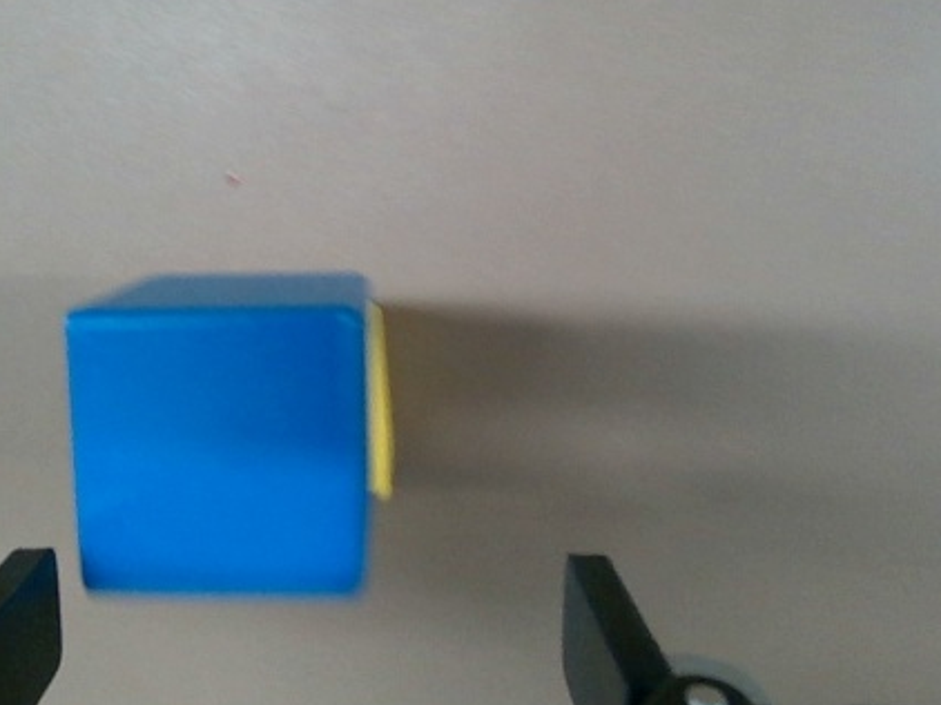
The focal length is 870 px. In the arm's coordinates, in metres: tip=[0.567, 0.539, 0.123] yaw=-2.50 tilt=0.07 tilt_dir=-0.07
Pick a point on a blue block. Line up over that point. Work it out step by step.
Blue block: pixel (221, 436)
Spot straight below the gripper: (362, 417)
Offset right in the picture ≈ -0.014 m
Offset up in the picture ≈ 0.033 m, after correcting for the viewing angle (in raw pixels, the point is below the landing spot)
Picture right, in the arm's axes = (cos(yaw), sin(yaw)) = (cos(-2.50), sin(-2.50)) = (-0.801, -0.598)
Picture up, in the arm's axes = (-sin(yaw), cos(yaw)) = (0.598, -0.801)
Move = offset right × picture right + offset up × picture up = -0.014 × (-0.801, -0.598) + 0.033 × (0.598, -0.801) = (0.031, -0.018) m
Goal = tip + move = (0.567, 0.539) + (0.031, -0.018) = (0.598, 0.521) m
Distance to move = √(0.031² + (-0.018)²) = 0.036 m
Lined up before the move (within 0.02 m)? 0.036 ≥ 0.02, so no
